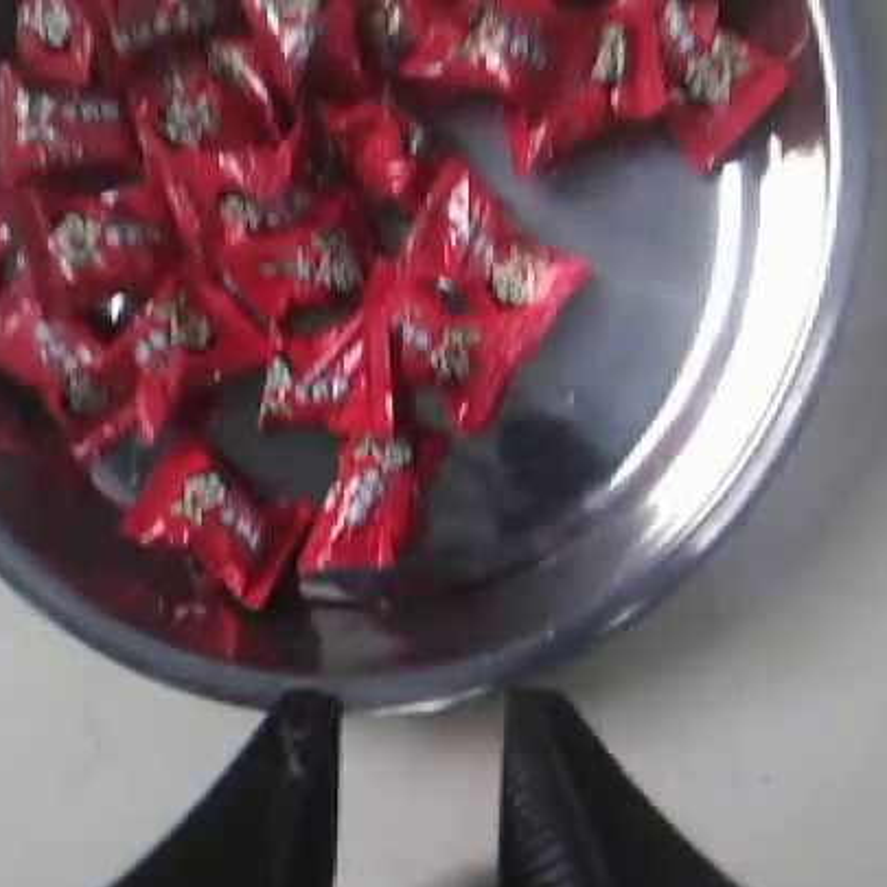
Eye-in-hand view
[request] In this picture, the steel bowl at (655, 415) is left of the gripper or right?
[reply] That's right.
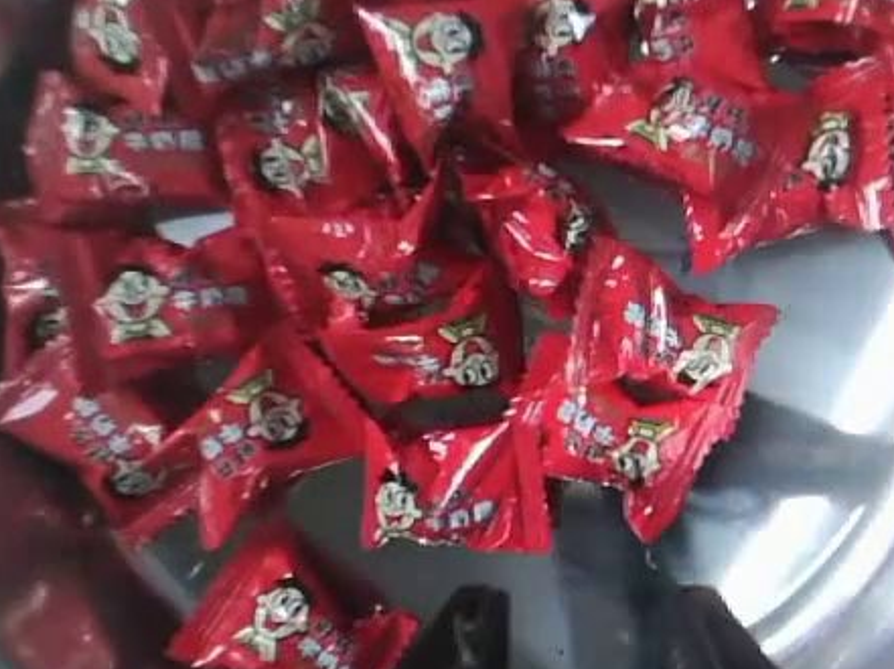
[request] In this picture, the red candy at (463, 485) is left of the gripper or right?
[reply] That's left.
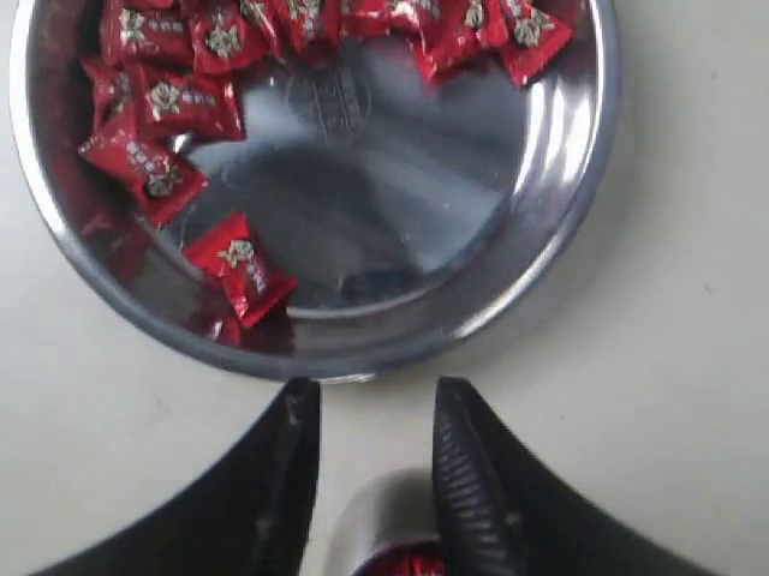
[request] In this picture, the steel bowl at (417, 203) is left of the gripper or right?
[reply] That's right.
